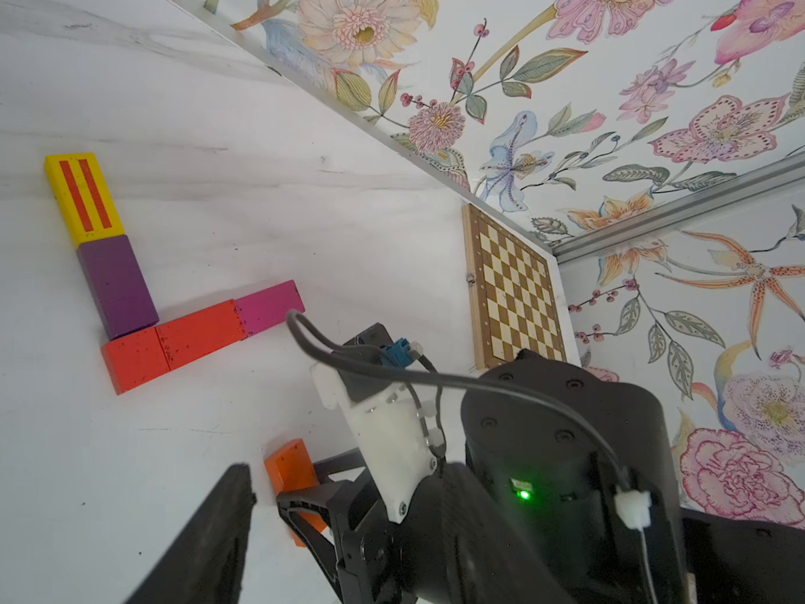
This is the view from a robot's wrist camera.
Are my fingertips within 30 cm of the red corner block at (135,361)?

yes

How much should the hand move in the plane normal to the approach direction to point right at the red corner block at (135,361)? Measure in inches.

left: 5.2 and down: 2.9

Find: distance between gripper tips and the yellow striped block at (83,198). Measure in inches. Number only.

9.9

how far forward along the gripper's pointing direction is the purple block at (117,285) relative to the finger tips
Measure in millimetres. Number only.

157

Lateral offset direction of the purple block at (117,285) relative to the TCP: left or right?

left

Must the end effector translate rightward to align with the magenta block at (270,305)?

no

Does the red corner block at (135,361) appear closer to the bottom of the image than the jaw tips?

no

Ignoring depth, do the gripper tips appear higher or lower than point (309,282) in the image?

lower

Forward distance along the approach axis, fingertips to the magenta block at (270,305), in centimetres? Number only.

20.9

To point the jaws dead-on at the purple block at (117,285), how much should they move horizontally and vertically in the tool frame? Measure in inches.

left: 5.8 and down: 1.5

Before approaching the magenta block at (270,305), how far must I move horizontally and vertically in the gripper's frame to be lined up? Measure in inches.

left: 2.5 and down: 3.3

